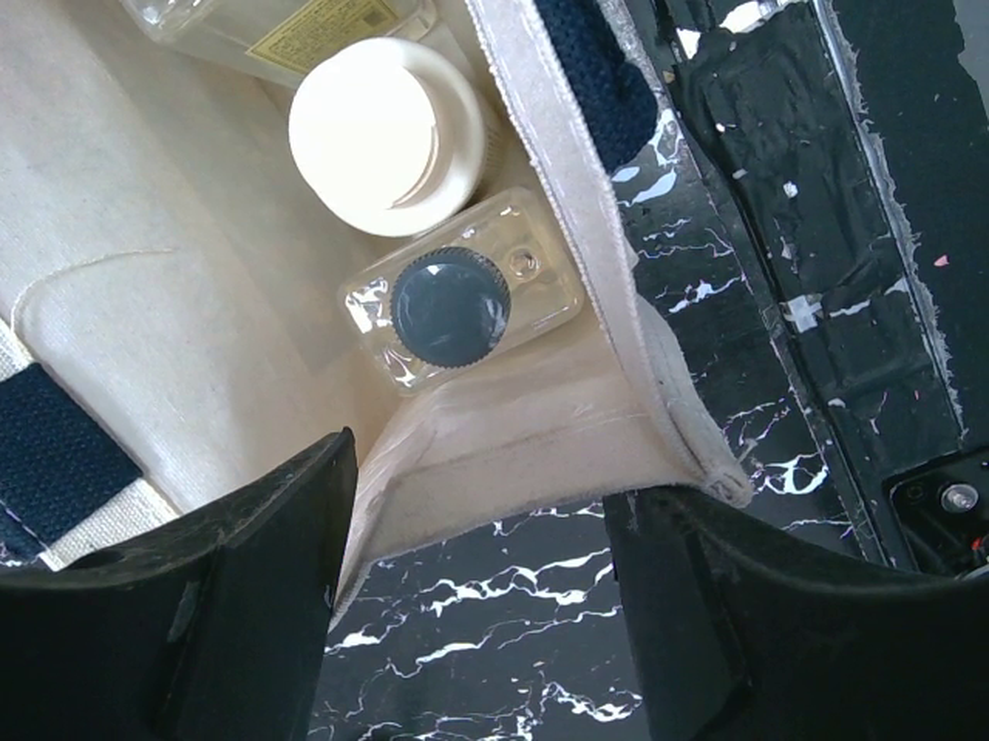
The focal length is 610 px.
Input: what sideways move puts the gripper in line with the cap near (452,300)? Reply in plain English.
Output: 0.3 inches left.
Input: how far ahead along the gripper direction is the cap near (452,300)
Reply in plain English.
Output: Around 1.9 inches to go.
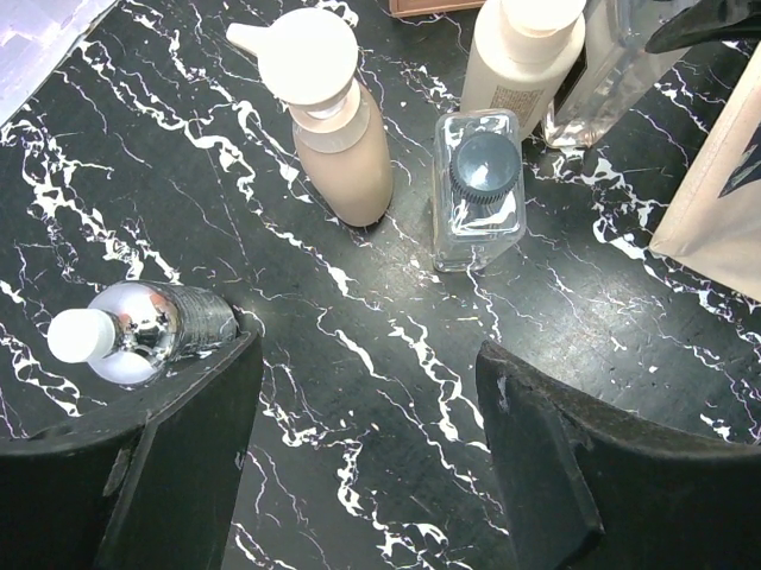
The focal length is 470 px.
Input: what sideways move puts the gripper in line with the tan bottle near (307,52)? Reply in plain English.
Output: 1.2 inches left.
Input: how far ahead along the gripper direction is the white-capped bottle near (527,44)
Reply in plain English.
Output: Around 8.0 inches to go.
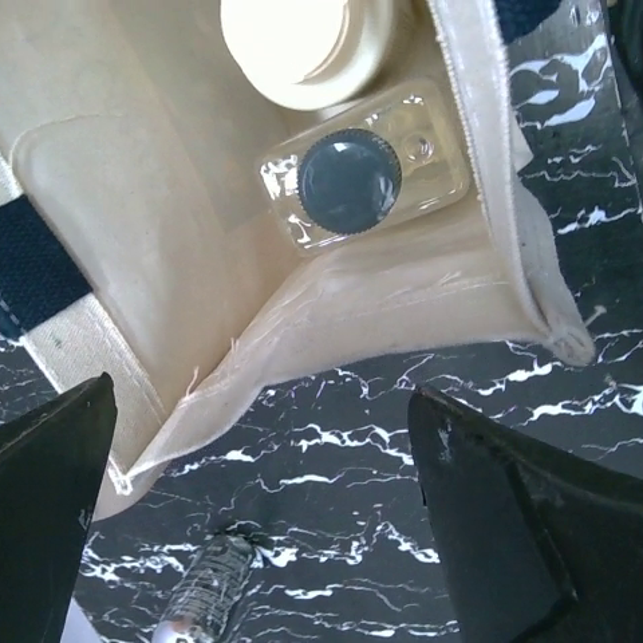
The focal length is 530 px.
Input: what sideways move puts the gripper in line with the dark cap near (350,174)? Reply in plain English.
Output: 1.2 inches right.
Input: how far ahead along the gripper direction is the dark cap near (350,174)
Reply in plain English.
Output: Around 2.9 inches to go.
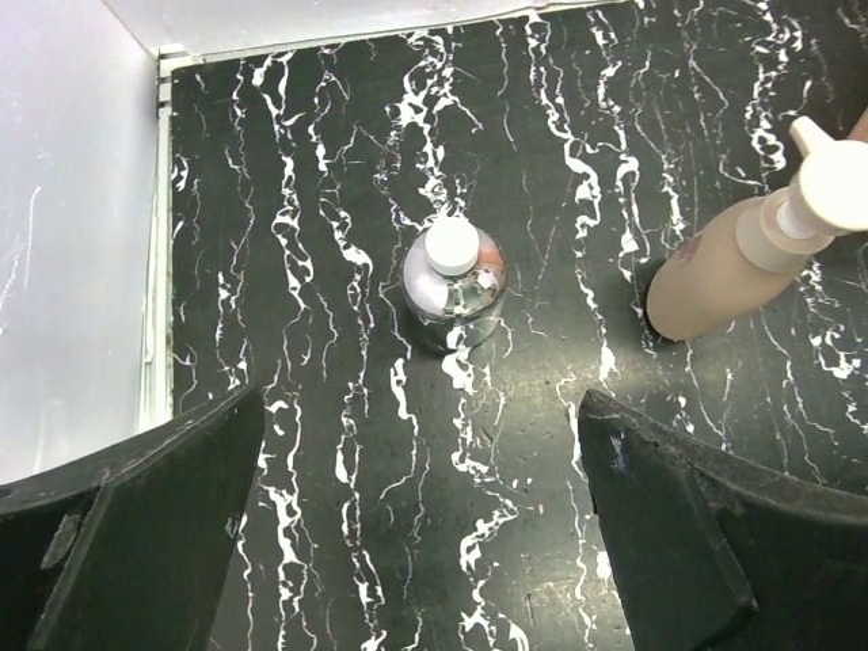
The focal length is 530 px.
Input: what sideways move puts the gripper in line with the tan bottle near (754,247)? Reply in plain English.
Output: 7.7 inches right.
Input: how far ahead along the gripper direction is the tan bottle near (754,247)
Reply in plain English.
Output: Around 6.1 inches to go.
